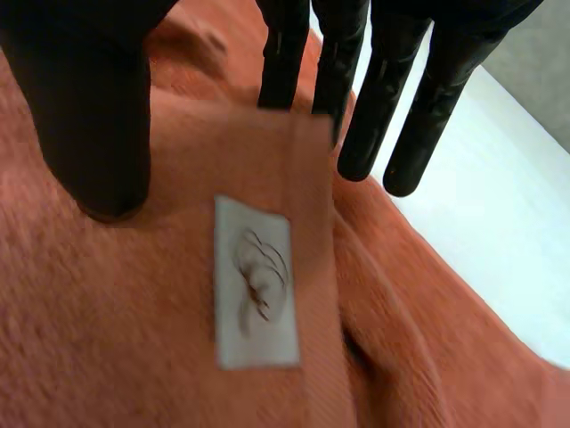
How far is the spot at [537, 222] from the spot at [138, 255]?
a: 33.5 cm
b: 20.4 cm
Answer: a
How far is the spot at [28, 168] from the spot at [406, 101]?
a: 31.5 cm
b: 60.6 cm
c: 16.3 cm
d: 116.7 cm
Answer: a
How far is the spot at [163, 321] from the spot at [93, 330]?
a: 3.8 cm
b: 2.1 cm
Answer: b
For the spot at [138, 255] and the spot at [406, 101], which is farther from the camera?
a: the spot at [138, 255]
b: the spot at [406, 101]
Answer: b
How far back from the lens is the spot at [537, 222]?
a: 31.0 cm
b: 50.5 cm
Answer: a
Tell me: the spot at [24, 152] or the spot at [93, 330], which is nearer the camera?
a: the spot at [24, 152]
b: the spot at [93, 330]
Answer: b
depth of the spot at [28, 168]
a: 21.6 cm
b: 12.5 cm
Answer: b
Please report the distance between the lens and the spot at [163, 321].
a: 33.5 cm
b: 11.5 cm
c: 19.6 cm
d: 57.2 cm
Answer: b
